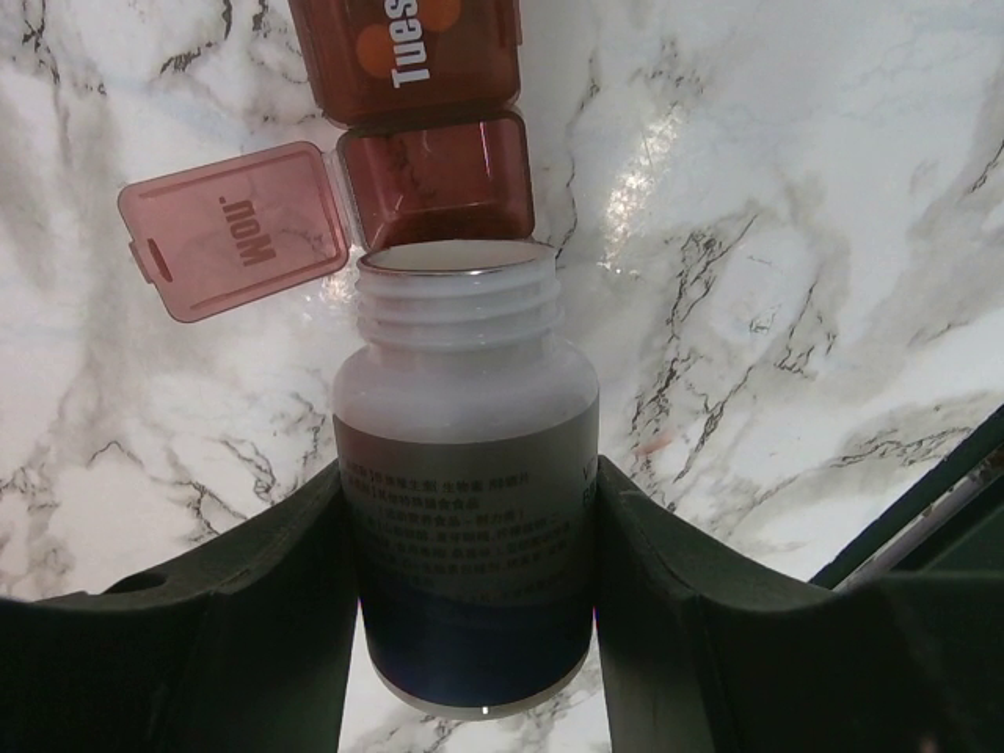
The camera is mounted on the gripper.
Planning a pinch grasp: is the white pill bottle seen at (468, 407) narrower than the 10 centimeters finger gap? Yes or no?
yes
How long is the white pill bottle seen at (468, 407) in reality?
8.8 centimeters
